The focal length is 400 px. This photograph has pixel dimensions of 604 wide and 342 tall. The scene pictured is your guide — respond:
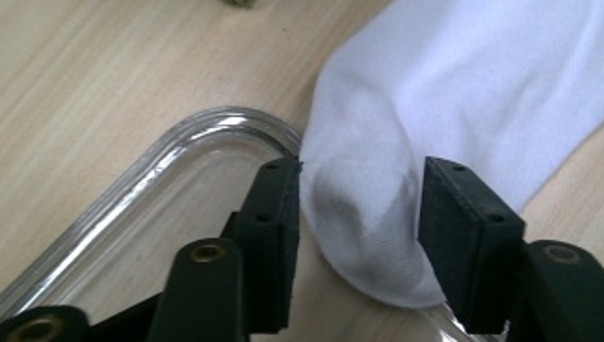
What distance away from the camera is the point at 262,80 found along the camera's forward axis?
14.0cm

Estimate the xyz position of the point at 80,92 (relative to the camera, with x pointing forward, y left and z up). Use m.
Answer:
(0.145, 0.075, 0.027)

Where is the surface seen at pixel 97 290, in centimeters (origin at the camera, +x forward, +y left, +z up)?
(12.9, 6.4, -3.8)

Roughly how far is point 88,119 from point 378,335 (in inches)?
4.68

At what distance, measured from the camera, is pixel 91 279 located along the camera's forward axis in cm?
13.0

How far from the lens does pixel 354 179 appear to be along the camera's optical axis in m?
0.103

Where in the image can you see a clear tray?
(171, 155)

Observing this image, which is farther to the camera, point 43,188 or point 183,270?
point 43,188

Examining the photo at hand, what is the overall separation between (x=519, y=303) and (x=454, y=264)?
0.049ft

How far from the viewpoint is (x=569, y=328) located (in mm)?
52

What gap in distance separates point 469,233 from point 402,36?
72 mm

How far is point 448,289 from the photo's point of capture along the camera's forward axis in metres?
0.085

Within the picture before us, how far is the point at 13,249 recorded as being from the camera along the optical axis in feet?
0.442

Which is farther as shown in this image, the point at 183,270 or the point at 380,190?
the point at 380,190

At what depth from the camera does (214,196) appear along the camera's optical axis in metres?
0.133

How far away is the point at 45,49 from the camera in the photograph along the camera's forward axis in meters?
0.149

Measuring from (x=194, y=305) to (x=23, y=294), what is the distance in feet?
0.338

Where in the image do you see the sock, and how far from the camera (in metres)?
(500, 71), 0.129 metres

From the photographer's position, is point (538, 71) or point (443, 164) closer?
point (443, 164)
